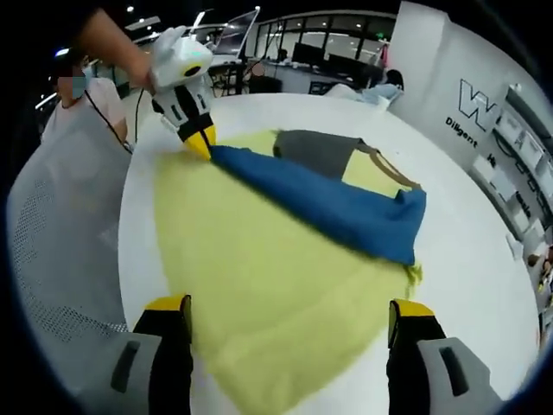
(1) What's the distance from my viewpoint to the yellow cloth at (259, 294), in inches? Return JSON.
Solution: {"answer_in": 5.8}
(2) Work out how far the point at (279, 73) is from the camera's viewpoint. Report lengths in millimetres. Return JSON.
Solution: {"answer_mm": 1964}
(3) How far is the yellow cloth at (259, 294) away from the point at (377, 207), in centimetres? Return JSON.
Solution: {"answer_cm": 19.7}
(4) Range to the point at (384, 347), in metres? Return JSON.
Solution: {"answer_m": 0.124}
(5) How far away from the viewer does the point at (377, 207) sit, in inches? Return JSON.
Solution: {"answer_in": 9.5}
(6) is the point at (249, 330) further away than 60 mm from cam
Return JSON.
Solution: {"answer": true}
